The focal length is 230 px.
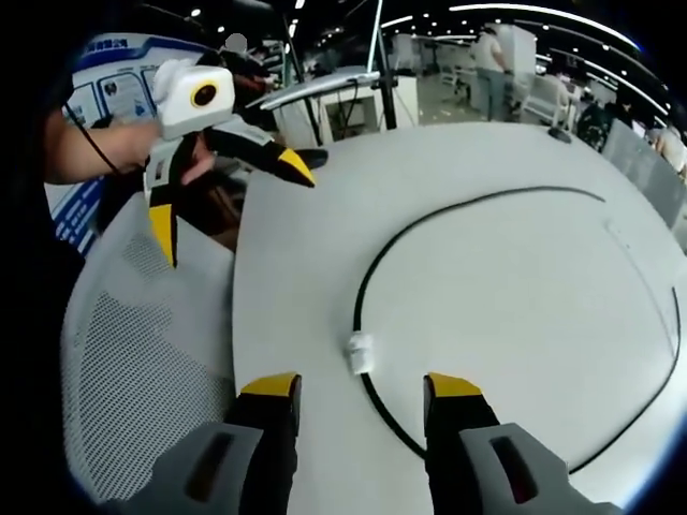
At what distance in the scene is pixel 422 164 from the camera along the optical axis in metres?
0.343

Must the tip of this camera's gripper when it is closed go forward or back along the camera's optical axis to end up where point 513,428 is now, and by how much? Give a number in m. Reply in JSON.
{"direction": "back", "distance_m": 0.079}

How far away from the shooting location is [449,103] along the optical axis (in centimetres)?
293.7

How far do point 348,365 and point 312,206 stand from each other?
22.2cm

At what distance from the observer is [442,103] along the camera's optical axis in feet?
9.624

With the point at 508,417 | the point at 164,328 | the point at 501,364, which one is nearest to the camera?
the point at 508,417

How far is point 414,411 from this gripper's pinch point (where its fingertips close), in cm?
6.2

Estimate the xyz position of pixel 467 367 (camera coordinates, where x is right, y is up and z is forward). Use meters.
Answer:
(0.090, -0.080, 0.151)

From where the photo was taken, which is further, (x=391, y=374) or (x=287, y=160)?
(x=287, y=160)

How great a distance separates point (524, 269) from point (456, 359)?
0.128 m

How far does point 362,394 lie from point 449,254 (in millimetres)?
159

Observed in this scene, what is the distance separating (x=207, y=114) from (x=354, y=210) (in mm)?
212

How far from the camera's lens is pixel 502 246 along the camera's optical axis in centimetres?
21.7

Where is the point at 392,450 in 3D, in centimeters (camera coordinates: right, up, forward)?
(2.8, -13.2, 12.3)

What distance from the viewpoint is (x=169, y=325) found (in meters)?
0.173

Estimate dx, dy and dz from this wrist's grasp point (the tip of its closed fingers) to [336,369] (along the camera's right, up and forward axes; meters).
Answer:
(-0.018, -0.021, 0.044)

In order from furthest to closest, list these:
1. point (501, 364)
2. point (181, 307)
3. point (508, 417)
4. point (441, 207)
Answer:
point (441, 207) → point (181, 307) → point (501, 364) → point (508, 417)

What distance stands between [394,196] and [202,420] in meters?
0.349

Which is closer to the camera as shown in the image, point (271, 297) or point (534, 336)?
point (534, 336)

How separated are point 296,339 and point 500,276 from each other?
0.206 meters

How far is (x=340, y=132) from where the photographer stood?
2.202 m

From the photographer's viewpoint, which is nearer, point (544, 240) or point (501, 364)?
point (501, 364)

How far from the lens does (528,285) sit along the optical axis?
181 mm

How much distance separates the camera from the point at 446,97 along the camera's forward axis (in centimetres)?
308.2

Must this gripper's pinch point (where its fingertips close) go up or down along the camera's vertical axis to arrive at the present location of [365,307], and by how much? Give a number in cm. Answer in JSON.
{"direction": "up", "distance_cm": 2.5}

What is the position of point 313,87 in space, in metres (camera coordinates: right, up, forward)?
(-0.084, 0.374, 0.360)

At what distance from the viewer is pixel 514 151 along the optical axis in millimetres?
359
